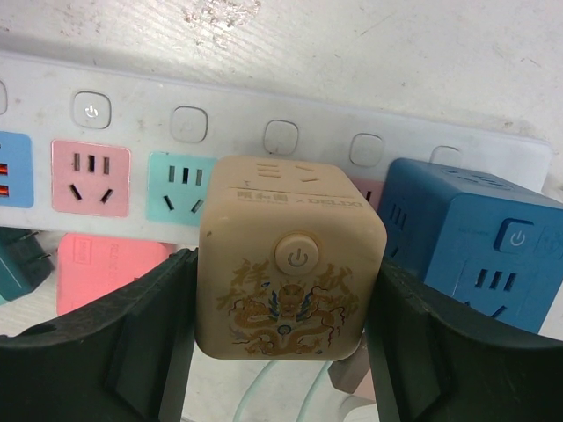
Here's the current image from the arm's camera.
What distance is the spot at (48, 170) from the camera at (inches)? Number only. 6.8
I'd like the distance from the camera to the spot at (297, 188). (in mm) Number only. 125
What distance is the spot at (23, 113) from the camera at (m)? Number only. 0.163
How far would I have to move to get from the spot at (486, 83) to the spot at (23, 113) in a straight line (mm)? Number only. 231
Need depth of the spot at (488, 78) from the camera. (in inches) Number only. 8.2
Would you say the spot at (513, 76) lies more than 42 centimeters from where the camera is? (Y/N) N
